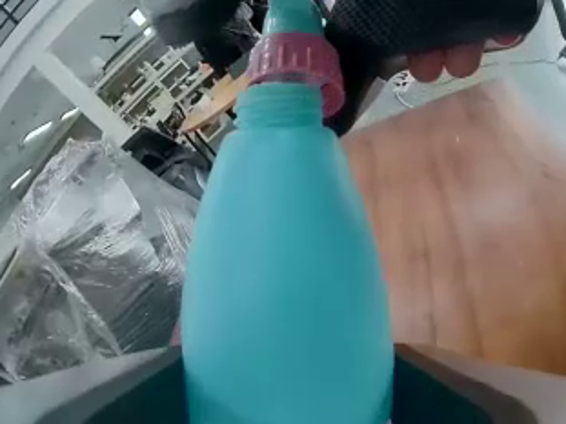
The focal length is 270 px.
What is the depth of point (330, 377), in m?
0.06
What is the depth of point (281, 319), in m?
0.06
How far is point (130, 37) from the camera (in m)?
3.02
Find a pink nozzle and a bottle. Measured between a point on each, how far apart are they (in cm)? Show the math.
Pink nozzle: pixel (293, 55), depth ≈ 6.9 cm
Bottle: pixel (284, 295), depth ≈ 6.1 cm
Gap in the image plane ≈ 6.2 cm
Depth gap = 6.9 - 6.1 = 0.8 cm
Straight-line distance = √(gap in the image plane² + depth gap²) = √(6.2² + 0.8²) = 6.3 cm
